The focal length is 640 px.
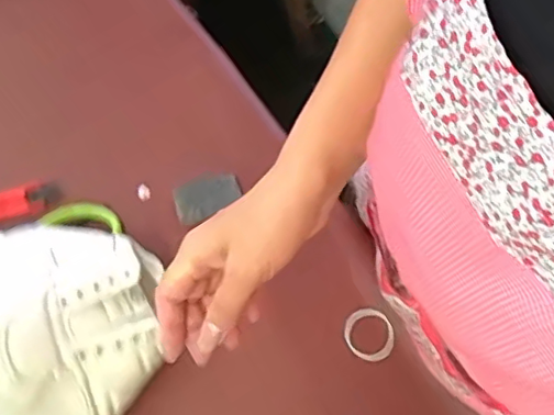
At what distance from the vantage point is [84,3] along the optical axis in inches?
40.64

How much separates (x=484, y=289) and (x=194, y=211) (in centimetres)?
40.3

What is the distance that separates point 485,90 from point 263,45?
4.316 feet

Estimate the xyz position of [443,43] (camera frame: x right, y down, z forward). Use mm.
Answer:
(68, -67, 253)

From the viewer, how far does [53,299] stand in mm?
538

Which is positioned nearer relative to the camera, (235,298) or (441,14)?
(441,14)

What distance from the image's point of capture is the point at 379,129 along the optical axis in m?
0.371

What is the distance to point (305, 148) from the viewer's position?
0.425 meters

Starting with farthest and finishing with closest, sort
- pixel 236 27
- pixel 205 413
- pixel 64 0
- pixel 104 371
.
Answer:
1. pixel 236 27
2. pixel 64 0
3. pixel 205 413
4. pixel 104 371

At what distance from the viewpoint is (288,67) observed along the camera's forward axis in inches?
59.87

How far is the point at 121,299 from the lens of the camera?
56.7 centimetres

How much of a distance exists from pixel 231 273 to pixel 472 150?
0.687 feet

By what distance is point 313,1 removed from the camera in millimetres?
1478

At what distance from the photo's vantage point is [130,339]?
0.557 metres

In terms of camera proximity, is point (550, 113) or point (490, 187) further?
point (490, 187)

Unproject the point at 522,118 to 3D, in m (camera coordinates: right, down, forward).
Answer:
(0.088, -0.032, 0.222)

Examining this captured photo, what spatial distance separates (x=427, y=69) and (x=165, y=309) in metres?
0.274

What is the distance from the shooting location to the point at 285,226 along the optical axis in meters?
0.415

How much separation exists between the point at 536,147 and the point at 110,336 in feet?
1.384

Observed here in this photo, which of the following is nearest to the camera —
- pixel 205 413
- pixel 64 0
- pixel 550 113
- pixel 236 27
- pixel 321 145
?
pixel 550 113

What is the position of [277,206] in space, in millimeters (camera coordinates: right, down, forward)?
(1, -1, 418)

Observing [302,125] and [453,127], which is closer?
[453,127]

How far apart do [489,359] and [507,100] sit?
0.157 meters
